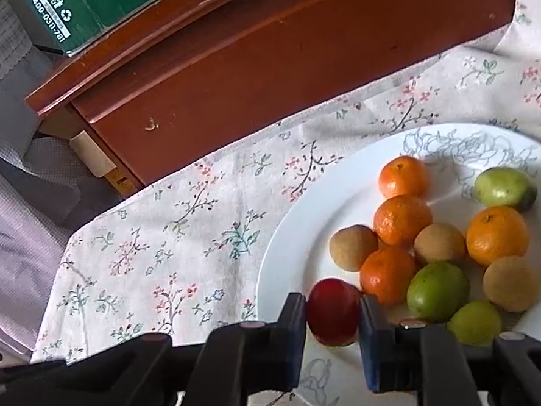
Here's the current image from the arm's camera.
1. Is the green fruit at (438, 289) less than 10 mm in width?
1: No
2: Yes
1: No
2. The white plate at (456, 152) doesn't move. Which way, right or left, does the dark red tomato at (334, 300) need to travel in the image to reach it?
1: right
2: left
1: right
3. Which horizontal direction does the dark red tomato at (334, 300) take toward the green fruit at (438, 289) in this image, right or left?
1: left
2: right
2: right
